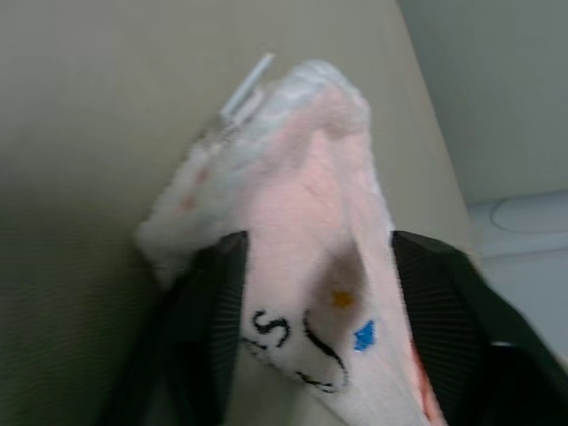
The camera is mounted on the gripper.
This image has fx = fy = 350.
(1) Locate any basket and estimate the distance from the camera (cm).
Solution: I don't see the basket anywhere in the frame.
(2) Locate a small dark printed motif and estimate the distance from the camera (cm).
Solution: x=284, y=323, 10.2 cm
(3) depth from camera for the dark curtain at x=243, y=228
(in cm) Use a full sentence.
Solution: I can't find the dark curtain in this picture.
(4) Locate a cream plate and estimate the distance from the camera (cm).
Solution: I can't tell, because I don't see any cream plate.
